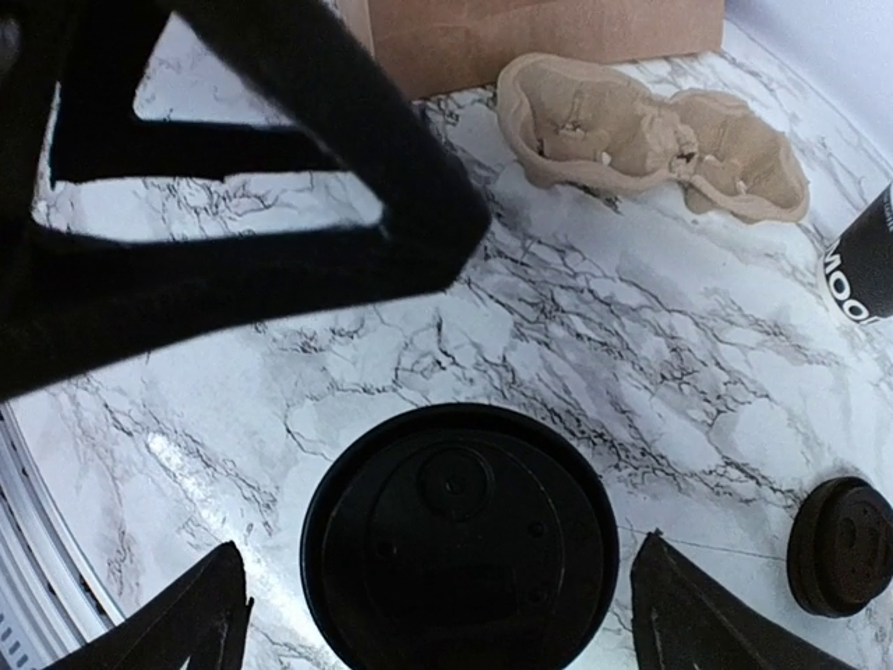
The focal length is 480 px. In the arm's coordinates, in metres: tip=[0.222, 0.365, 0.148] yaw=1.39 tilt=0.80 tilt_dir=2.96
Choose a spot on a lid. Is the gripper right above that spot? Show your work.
Lid: at (461, 538)
Spot straight below the gripper: (439, 564)
Error right in the image ≈ 0.005 m
Error up in the image ≈ 0.007 m
Image right, in the arm's axes = (cos(yaw), sin(yaw)) = (cos(1.39), sin(1.39)) = (0.180, 0.984)
Image up, in the arm's axes = (-sin(yaw), cos(yaw)) = (-0.984, 0.180)
Move = error right × image right + error up × image up = 0.005 × (0.180, 0.984) + 0.007 × (-0.984, 0.180) = (-0.006, 0.006) m
Goal = tip + move = (0.222, 0.365) + (-0.006, 0.006) = (0.216, 0.371) m
Distance to move = √((-0.006)² + 0.006²) = 0.008 m
Lined up (within 0.02 m)? 0.008 < 0.02, so yes
